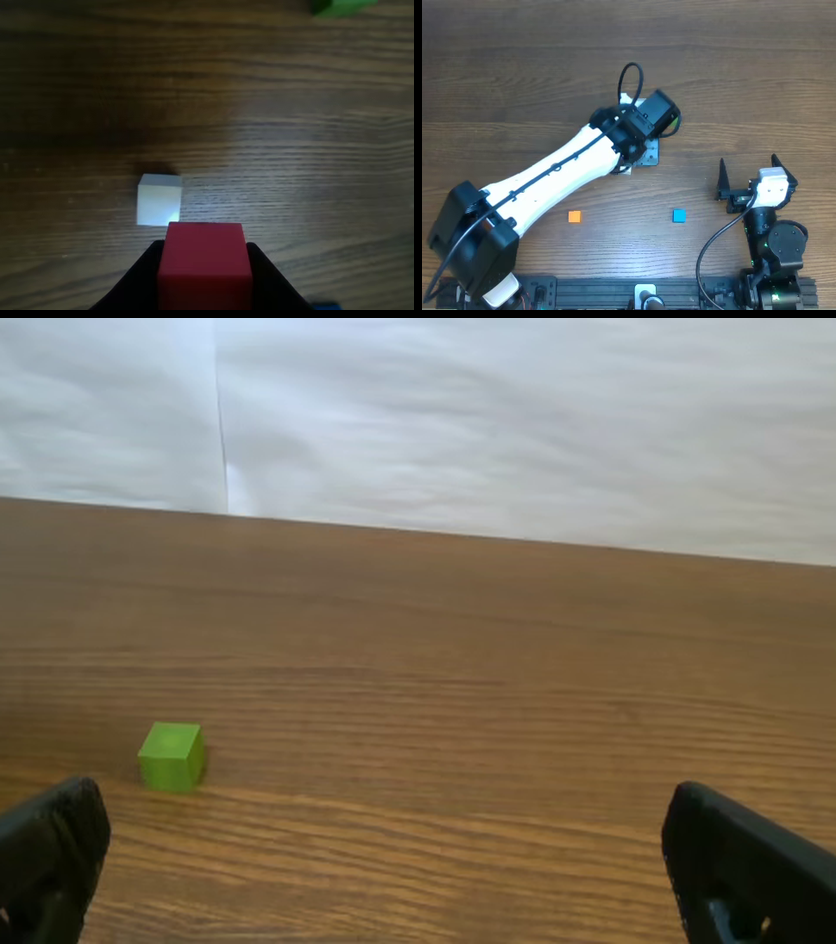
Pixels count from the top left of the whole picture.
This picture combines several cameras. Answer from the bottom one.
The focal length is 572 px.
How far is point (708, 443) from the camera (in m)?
0.556
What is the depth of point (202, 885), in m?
0.267
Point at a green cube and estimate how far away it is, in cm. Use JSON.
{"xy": [173, 754], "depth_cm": 30.5}
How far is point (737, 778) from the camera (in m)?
0.348
